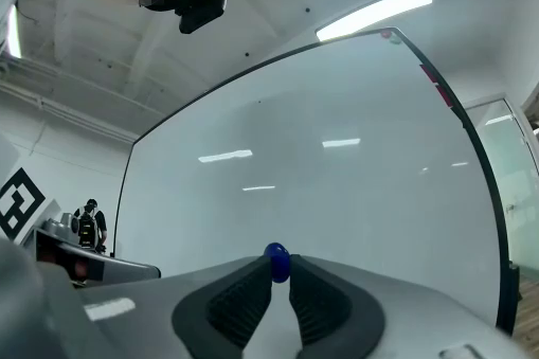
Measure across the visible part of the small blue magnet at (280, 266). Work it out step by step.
Real size: about 2.6 cm
Opposite edges: (273, 242), (285, 281)
Size in the image = sqrt((285 - 273)^2 + (281 - 242)^2) = 41 px
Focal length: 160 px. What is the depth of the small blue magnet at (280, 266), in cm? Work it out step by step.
Depth = focal length * real size / size in the image = 160 * 2.6 / 41 = 10.1 cm
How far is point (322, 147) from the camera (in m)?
0.262
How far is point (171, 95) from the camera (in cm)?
265.4
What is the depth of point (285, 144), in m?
0.292
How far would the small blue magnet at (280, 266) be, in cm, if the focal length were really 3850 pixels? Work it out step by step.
Depth = focal length * real size / size in the image = 3850 * 2.6 / 41 = 244.1 cm
